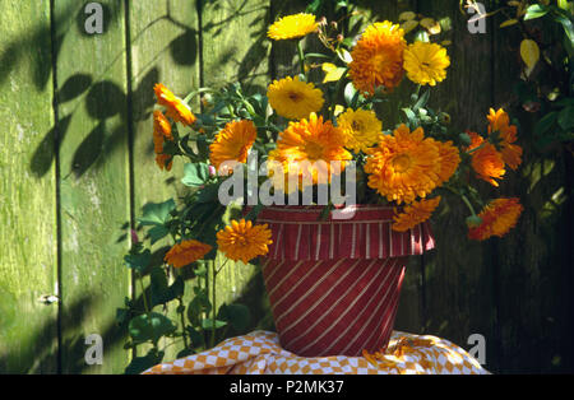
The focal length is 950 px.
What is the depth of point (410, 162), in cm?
79.8
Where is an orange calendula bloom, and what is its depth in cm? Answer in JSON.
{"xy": [310, 149], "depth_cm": 79.2}
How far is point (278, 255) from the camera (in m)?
0.84
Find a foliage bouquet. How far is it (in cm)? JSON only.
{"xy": [309, 173], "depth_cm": 78.9}
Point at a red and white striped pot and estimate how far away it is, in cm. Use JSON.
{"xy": [336, 277], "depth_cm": 83.8}
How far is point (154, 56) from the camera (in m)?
0.99
